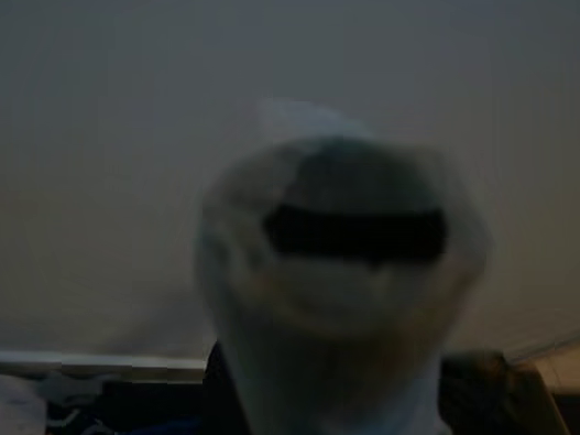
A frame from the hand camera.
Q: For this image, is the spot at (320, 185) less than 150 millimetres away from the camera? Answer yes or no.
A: yes
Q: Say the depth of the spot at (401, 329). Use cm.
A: 6.2 centimetres
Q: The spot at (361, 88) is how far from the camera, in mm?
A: 347 millimetres
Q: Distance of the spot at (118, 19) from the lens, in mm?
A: 281 millimetres
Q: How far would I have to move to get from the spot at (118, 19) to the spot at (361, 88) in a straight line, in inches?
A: 7.0 inches
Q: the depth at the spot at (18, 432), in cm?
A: 69.5 centimetres
